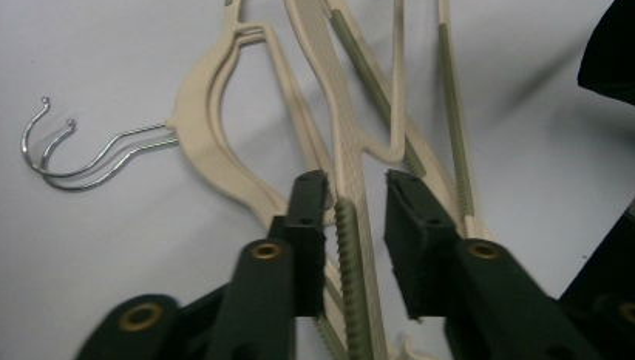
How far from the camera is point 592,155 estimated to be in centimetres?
18.6

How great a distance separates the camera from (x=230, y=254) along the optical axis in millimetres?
161

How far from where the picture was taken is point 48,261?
0.16 meters

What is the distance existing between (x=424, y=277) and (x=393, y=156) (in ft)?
0.38

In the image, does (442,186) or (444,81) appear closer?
(442,186)

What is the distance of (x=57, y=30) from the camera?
251 mm

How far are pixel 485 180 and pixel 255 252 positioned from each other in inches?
5.92

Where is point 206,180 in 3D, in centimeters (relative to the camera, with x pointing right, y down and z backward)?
(-6.0, 0.0, -18.1)

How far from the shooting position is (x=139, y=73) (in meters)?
0.23

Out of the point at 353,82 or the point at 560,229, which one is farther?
the point at 353,82

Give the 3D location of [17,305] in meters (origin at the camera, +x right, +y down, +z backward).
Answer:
(-0.134, 0.056, -0.151)

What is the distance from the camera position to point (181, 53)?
0.23 meters

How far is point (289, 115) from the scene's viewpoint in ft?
0.67

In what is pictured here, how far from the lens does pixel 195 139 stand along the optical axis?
0.19 metres

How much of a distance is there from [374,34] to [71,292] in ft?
0.78

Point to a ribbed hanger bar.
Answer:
(349,255)

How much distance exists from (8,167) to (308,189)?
0.638 ft

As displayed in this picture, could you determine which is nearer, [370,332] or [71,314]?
[370,332]
